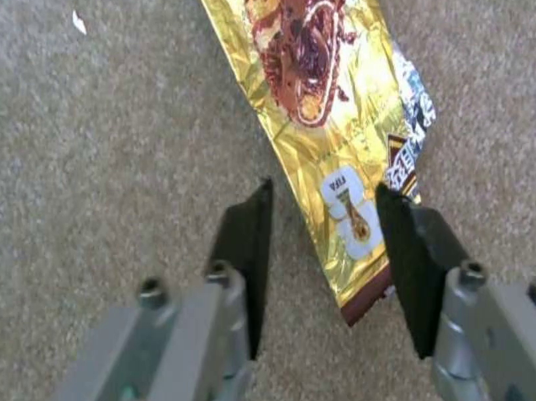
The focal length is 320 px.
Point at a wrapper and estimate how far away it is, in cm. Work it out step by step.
Position in the image: (344, 108)
Edges: (272, 145), (419, 78)
Apparent span = sqrt((419 - 272)**2 + (145 - 78)**2) = 162 px
Physical span ~ 7.1 cm
Distance from the camera = focal length * physical span / apparent span = 320 * 7.1 / 162 = 14.0 cm
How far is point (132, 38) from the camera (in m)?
0.154
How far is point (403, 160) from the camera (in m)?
0.144
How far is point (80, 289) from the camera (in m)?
0.150
